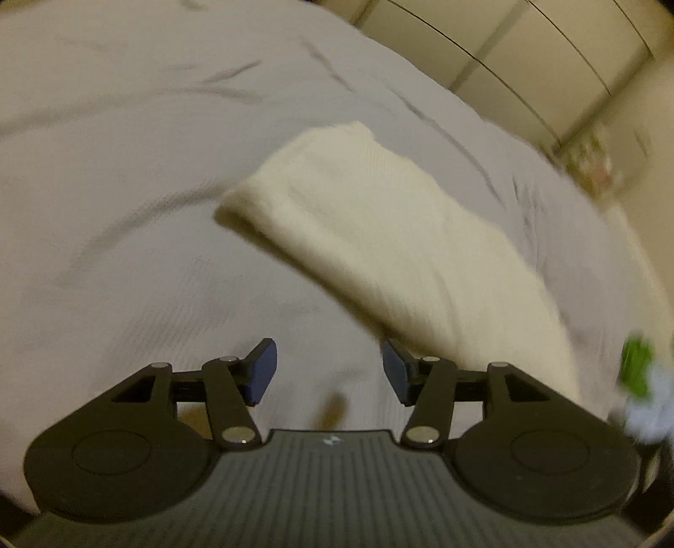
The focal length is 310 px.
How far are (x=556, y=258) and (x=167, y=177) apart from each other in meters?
0.705

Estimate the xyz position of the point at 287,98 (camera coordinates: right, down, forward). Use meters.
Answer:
(-0.068, -0.241, 0.378)

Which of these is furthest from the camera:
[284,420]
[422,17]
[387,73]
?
[422,17]

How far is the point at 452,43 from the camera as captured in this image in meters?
1.437

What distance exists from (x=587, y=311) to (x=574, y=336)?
9.6 cm

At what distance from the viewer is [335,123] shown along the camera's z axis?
0.399 metres

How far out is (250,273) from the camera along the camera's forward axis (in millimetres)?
204

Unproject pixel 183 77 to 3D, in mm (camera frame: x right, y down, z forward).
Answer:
(-187, -241, 295)

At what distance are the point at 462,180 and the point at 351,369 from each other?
1.518 ft

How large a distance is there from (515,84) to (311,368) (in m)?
2.161

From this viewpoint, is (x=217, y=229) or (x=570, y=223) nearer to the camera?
(x=217, y=229)

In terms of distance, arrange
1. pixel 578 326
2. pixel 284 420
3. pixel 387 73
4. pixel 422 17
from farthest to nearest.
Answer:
pixel 422 17, pixel 387 73, pixel 578 326, pixel 284 420

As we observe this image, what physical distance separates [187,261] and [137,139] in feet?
0.455

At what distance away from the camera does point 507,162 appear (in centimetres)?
79.2

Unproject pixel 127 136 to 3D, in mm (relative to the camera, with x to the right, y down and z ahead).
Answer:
(-186, -121, 212)

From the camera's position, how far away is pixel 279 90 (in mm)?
381

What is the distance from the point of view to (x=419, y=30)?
1430 mm

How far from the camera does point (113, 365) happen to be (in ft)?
0.427

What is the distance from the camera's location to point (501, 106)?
1.638 m

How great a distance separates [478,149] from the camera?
69.8cm

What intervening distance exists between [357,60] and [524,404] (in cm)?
76.5

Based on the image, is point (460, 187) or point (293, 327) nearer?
point (293, 327)

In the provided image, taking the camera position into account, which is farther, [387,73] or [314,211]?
[387,73]
